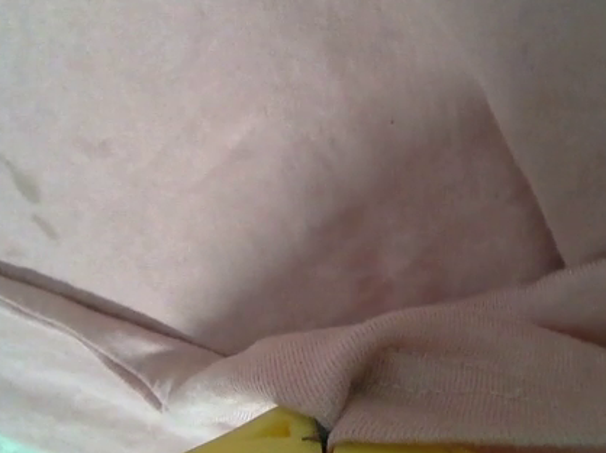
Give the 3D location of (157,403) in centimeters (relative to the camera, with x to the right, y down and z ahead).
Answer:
(-4.8, 5.8, 19.0)

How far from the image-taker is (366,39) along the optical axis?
10.7cm

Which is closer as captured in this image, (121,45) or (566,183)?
(566,183)

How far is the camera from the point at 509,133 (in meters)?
0.103

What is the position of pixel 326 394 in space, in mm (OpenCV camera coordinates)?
(4, 27, 92)

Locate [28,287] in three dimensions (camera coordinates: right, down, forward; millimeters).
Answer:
(-101, 22, 213)

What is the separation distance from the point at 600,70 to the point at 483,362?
0.053m

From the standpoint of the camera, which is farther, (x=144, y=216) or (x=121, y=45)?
(x=144, y=216)

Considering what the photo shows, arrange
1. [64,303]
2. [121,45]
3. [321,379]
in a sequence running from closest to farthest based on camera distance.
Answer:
[321,379] → [121,45] → [64,303]

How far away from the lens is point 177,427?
7.94 inches

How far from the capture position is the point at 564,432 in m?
0.089

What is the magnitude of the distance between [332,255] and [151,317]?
0.077 metres

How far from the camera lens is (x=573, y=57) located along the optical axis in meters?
0.091

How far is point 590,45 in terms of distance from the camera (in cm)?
8.9

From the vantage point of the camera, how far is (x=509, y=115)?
101 millimetres

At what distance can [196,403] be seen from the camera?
0.482 feet

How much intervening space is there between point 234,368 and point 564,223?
74 millimetres

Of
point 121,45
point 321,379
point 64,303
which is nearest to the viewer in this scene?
point 321,379

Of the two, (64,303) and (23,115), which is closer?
(23,115)

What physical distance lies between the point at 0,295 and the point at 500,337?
189 millimetres

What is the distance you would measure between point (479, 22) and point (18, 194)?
151mm

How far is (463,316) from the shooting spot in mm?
104
